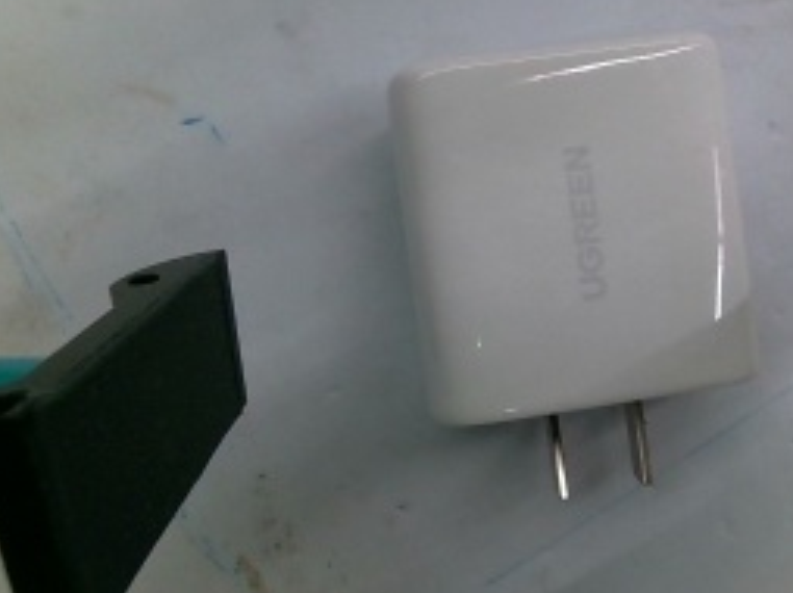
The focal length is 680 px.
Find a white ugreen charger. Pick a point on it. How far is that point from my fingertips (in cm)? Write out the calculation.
Where the fingertips would meet: pixel (554, 313), depth ≈ 11.4 cm
White ugreen charger: pixel (576, 235), depth ≈ 8.9 cm
Ahead = object depth - fingertip depth = 8.9 - 11.4 = -2.5 cm
Right of the fingertips ≈ 0.1 cm
Down from the fingertips ≈ -1.2 cm
Straight-line distance = √(ahead² + right² + down²) = √((-2.5)² + 0.1² + (-1.2)²) = 2.8 cm
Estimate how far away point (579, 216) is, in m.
0.09
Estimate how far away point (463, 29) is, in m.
0.12
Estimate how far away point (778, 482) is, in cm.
11.9
